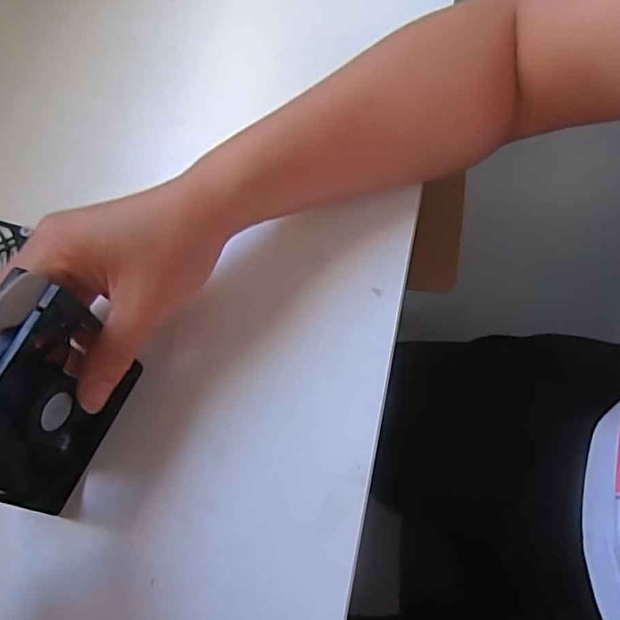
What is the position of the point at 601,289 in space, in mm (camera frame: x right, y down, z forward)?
(364, -22, 681)

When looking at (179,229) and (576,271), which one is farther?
(576,271)

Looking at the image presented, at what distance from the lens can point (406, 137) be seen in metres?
0.320

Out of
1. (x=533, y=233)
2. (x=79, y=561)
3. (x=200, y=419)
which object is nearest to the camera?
(x=79, y=561)

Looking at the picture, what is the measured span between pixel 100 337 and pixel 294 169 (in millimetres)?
127

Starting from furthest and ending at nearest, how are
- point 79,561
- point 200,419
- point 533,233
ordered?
point 533,233
point 200,419
point 79,561

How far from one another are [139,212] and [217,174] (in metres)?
0.041

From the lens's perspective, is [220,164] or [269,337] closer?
[220,164]

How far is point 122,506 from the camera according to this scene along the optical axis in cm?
27.0

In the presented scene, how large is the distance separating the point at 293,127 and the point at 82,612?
260 mm

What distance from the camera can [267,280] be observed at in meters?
0.325

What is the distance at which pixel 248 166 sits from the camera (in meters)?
0.276

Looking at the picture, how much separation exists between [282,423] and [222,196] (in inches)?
4.76

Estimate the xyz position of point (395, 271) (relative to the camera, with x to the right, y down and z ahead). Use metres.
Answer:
(0.051, -0.021, 0.328)

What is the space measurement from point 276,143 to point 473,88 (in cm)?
11.9

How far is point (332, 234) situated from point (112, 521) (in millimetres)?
205

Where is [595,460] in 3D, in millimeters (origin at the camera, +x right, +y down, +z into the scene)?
(214, 113, 388)

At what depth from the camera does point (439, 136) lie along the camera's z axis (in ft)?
1.075

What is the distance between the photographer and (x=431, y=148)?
1.081 feet

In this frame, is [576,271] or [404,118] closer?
[404,118]

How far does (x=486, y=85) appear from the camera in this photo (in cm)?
32.2

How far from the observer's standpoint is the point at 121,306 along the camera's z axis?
0.258 metres

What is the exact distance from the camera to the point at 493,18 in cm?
32.7
